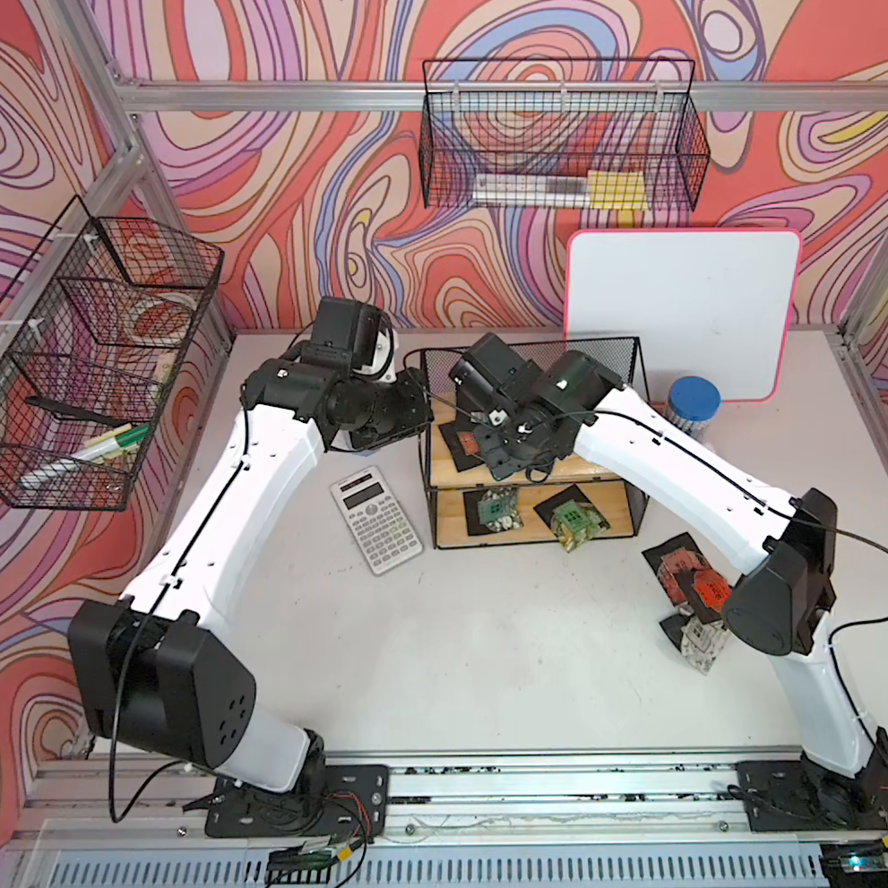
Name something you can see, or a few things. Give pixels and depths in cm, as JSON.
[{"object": "white strip box in basket", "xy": [491, 193], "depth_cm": 83.6}, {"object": "white scientific calculator", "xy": [373, 515], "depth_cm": 97.1}, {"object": "white board pink frame", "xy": [720, 307], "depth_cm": 99.8}]
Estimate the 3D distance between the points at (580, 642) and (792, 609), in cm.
42.4
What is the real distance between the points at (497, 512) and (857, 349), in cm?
79.1
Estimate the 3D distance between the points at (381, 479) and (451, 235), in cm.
42.5
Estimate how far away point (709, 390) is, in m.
0.89
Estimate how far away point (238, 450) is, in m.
0.51
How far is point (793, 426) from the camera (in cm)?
109.6
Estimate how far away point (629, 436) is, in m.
0.55
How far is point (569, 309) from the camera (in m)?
0.98
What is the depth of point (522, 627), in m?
0.88
